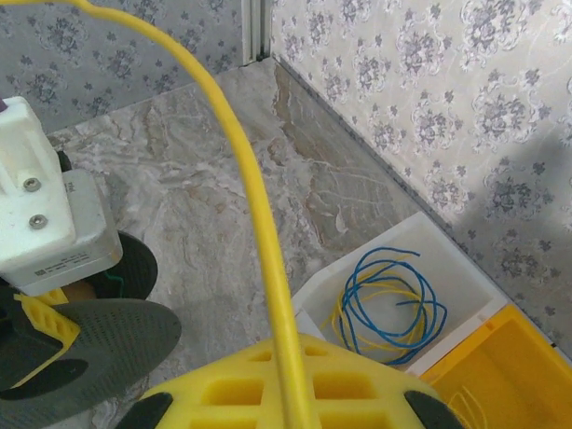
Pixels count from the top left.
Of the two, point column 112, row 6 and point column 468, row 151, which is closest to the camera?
Pretty sure it's point column 468, row 151.
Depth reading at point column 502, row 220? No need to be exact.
Estimated at 41 cm.
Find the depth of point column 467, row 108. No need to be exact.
38 cm or so.
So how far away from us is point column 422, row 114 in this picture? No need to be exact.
The depth is 44 cm.
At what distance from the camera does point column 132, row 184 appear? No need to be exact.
Close to 48 cm.
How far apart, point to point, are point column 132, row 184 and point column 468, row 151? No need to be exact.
Around 42 cm.
